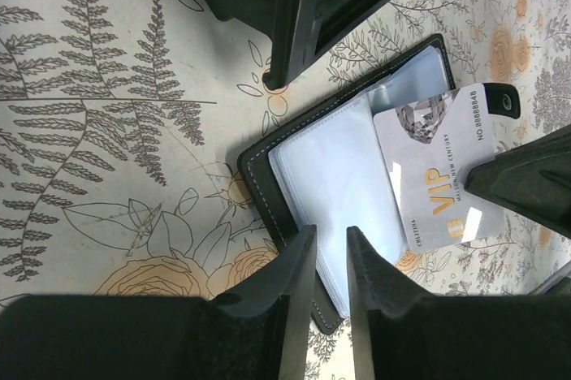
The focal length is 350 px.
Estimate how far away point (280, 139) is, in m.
0.141
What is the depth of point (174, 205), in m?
0.122
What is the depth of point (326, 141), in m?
0.154
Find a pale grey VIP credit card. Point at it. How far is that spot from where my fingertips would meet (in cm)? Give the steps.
Where the fingertips would meet: at (332, 233), depth ≈ 14.9 cm
Pale grey VIP credit card: at (434, 132), depth ≈ 17.3 cm
Forward = object depth − fingertip depth = 17.3 − 14.9 = 2.4 cm
Right of the fingertips ≈ 5.1 cm
Down from the fingertips ≈ -4.7 cm
Total distance = √(forward² + right² + down²) = √(2.4² + 5.1² + (-4.7)²) = 7.3 cm
